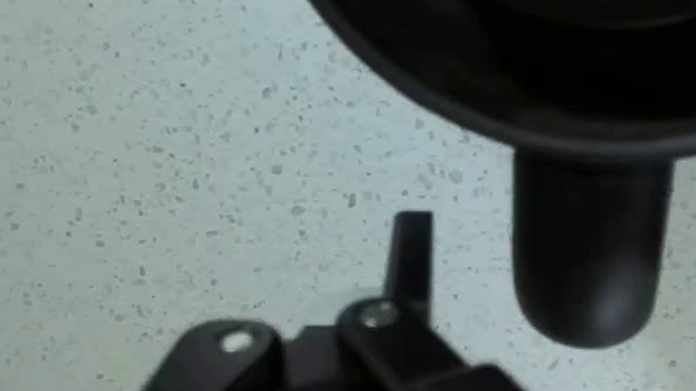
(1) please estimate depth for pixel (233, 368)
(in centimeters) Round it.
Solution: Looks like 11 centimeters.
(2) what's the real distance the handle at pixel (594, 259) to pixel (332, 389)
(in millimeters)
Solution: Straight line: 64 millimeters.
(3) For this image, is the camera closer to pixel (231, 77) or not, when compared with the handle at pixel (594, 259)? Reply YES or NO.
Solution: NO
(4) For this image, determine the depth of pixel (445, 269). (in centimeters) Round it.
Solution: 33 centimeters from the camera.
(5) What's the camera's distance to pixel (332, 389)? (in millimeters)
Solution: Around 117 millimeters.
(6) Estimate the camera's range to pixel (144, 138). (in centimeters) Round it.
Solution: Around 36 centimeters.
